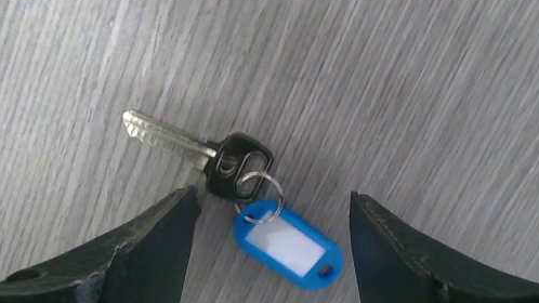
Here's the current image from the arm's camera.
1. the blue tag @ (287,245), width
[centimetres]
2.2 centimetres
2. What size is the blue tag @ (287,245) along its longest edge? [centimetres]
4.5 centimetres
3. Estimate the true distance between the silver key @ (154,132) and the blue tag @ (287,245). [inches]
2.5 inches
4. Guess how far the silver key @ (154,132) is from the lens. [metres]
0.143 metres
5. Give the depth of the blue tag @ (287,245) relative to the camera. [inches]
6.2 inches
